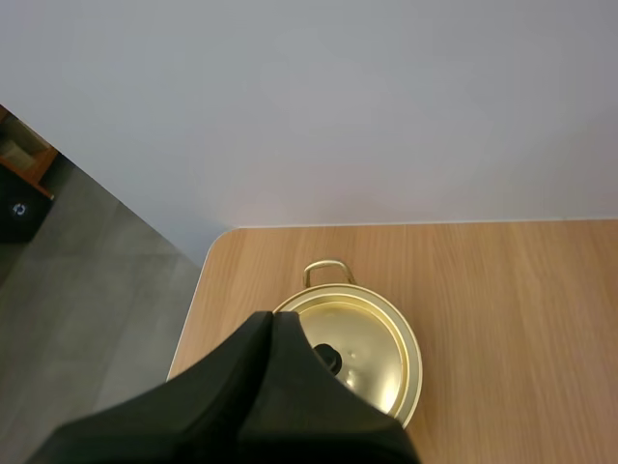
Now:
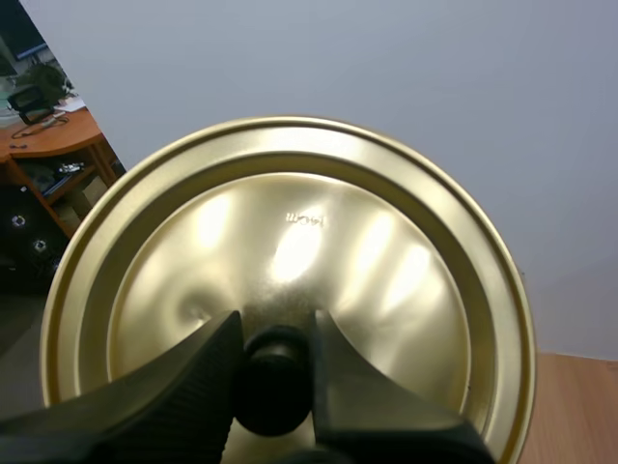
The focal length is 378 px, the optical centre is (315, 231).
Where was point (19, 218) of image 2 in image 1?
out of view
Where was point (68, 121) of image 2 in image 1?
out of view
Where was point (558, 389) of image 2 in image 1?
[572, 260]
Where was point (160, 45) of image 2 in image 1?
out of view
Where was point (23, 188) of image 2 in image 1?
out of view
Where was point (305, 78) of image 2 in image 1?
out of view
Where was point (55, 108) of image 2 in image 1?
out of view
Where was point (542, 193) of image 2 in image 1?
out of view
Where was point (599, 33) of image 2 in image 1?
out of view
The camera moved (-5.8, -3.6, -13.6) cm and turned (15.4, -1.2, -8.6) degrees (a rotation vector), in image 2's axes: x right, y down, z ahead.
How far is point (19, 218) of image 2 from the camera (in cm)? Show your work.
In image 1: out of view, so can't triangulate
Estimated depth ≈ 182.2 cm
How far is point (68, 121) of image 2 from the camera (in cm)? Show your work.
In image 1: out of view, so can't triangulate
Estimated depth ≈ 231.5 cm
